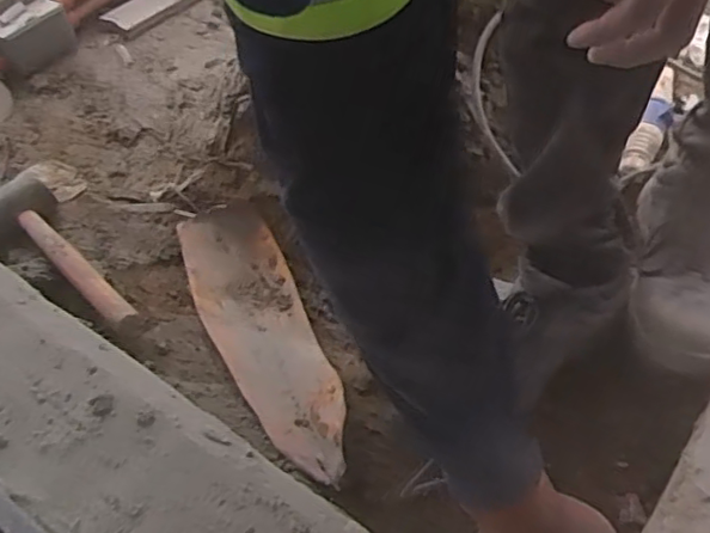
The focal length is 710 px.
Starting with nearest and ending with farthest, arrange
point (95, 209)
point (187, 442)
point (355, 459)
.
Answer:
point (187, 442) < point (355, 459) < point (95, 209)

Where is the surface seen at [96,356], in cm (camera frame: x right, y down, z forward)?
(-26.2, 9.1, 71.6)

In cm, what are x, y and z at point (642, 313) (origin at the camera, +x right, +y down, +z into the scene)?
(30.1, 4.9, 74.1)

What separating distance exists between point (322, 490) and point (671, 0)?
53.0 cm

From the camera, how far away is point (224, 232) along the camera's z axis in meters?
0.943

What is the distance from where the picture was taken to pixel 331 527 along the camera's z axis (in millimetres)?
590

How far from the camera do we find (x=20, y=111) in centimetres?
114.9

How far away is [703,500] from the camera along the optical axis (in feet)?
1.931

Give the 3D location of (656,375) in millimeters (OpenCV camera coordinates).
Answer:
(317, 115, 743)

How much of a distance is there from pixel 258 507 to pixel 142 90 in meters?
0.804

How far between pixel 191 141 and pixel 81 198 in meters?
0.181

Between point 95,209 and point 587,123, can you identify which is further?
point 95,209

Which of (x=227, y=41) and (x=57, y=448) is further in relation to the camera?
(x=227, y=41)

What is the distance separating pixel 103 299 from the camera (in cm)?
83.4

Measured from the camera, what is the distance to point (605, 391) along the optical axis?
747 mm

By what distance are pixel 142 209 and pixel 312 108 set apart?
0.767m

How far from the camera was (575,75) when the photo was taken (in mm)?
553

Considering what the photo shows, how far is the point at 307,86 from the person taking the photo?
0.984 ft

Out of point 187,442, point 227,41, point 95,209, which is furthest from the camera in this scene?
point 227,41

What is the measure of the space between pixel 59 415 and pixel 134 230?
373mm

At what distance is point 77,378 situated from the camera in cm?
69.6

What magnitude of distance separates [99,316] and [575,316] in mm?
539

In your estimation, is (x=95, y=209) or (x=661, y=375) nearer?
(x=661, y=375)
